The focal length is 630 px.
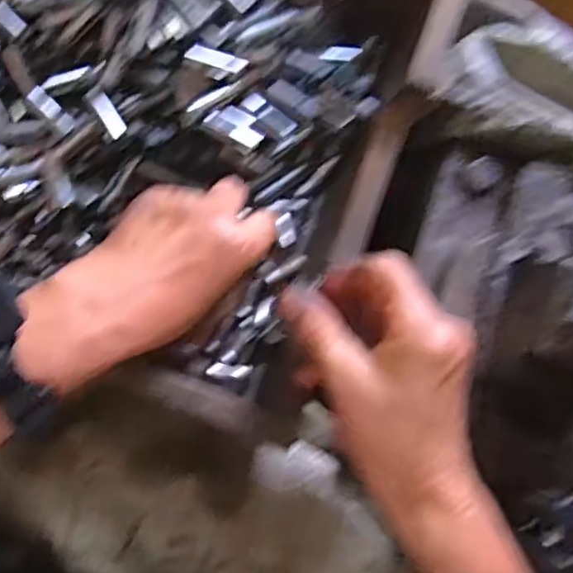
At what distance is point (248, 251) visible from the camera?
0.35 m

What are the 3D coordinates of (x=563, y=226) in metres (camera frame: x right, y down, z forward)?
(0.159, -0.041, 0.428)

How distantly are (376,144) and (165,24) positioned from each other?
154 mm

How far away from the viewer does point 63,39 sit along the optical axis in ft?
1.19

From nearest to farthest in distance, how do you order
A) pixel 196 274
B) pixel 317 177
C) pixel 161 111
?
pixel 196 274
pixel 161 111
pixel 317 177

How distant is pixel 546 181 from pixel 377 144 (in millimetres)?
107

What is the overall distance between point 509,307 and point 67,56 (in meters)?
0.30

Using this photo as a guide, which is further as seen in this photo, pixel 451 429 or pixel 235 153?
pixel 235 153

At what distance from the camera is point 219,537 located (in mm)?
421

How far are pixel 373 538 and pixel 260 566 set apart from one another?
0.07 metres

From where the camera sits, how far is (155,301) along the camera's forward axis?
332mm

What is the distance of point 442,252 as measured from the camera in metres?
0.44

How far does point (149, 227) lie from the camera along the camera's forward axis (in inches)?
13.57

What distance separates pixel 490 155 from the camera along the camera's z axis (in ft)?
1.45

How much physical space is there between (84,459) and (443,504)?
212mm

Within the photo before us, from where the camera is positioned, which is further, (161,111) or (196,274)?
(161,111)

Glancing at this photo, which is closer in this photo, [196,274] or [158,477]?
[196,274]

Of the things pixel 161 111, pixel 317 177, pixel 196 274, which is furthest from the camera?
pixel 317 177

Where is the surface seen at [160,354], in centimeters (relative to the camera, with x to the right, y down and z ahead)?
(-8.5, 4.3, 41.9)

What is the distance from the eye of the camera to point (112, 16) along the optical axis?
0.37m

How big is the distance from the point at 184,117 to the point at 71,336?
17.0 centimetres

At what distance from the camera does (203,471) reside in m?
0.42

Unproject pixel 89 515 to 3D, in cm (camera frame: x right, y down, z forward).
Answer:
(-12.7, 14.2, 40.8)
